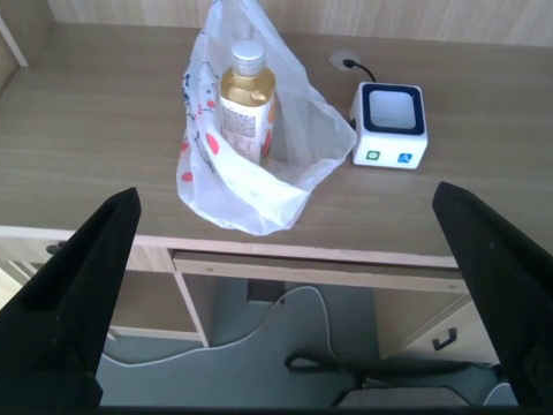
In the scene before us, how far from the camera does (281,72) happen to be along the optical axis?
23.09 inches

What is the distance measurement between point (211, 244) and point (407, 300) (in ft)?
2.011

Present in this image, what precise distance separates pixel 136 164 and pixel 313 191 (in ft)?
0.821

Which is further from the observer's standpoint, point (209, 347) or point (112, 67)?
point (209, 347)

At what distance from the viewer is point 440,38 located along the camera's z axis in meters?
0.751

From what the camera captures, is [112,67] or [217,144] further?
[112,67]

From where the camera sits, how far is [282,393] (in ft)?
3.300

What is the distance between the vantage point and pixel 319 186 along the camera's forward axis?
538 millimetres

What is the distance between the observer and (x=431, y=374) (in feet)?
3.561

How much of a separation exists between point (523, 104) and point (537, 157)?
0.120m

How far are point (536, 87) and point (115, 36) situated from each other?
0.751m

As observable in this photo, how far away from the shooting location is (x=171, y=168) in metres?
0.533

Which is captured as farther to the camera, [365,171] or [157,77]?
[157,77]

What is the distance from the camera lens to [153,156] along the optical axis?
544 millimetres

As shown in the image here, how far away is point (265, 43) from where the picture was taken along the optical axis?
1.906 ft

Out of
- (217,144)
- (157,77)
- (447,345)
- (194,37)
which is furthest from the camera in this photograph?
(447,345)

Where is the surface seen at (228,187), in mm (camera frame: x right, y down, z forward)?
(-59, -23, 458)

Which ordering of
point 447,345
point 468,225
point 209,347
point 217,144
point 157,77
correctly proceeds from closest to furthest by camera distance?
point 468,225 → point 217,144 → point 157,77 → point 447,345 → point 209,347

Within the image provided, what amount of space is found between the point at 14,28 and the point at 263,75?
0.463m

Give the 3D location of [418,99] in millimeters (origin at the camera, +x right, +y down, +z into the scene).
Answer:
(194, -149, 557)

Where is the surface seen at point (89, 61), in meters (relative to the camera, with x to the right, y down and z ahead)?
(-0.331, -0.256, 0.661)

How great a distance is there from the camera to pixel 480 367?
1102 millimetres

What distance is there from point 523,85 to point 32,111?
813 mm
